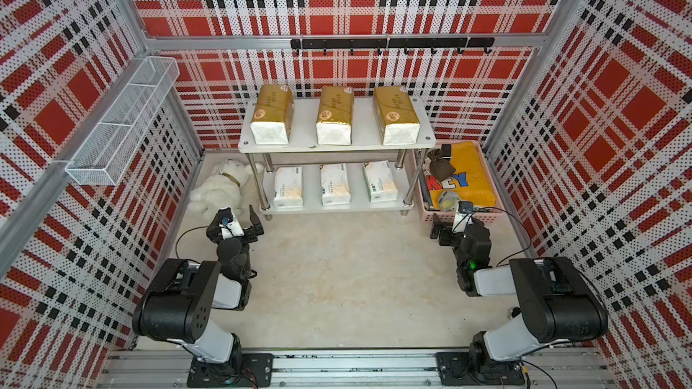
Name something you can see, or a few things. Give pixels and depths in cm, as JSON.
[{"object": "white wire mesh basket", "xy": [119, 131], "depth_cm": 75.7}, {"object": "brown plush toy in basket", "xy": [441, 168], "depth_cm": 104.4}]
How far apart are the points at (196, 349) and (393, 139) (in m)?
0.588
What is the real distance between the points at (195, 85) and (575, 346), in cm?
138.8
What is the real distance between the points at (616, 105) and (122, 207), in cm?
126.6
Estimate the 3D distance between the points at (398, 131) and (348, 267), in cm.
45.6
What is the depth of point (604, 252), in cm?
75.6
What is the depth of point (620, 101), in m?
0.713
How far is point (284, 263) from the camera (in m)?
0.940
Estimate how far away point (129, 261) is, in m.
0.856
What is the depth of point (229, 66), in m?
0.996
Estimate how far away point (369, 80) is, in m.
1.056
